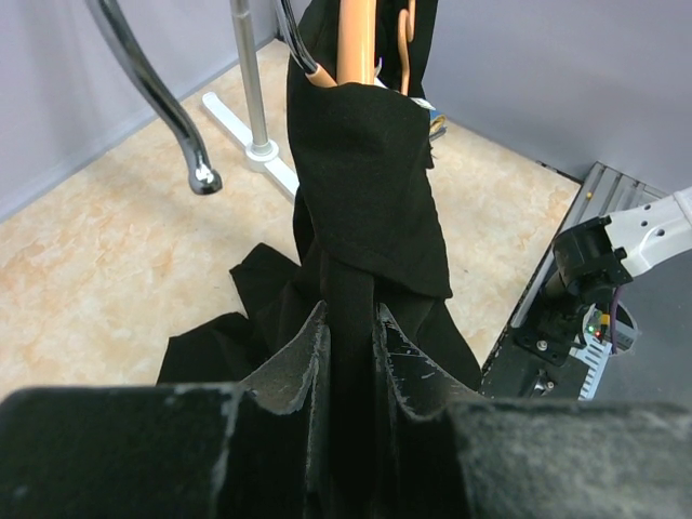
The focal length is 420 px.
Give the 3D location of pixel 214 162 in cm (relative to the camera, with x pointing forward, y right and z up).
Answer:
(72.4, -23.5, 16.7)

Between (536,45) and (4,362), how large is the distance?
2.889 ft

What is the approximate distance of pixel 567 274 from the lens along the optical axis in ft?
1.683

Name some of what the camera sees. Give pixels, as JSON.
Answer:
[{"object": "shirt", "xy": [368, 162]}, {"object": "hanger", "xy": [357, 37]}]

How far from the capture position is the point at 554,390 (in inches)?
21.17

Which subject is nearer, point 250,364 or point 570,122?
point 250,364

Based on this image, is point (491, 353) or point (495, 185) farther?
point (495, 185)

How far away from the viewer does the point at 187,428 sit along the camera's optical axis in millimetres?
32

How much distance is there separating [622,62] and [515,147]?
8.82 inches

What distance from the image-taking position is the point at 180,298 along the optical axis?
0.587 metres

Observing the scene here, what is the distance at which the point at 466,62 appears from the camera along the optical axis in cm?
74.4

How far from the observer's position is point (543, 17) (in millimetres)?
630

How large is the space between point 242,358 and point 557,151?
653mm

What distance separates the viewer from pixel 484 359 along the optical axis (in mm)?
563

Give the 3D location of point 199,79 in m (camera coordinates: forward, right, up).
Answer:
(0.844, -0.306, 0.364)

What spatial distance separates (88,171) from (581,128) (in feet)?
2.756

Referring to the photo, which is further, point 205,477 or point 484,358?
point 484,358

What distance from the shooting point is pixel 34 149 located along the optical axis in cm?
66.2
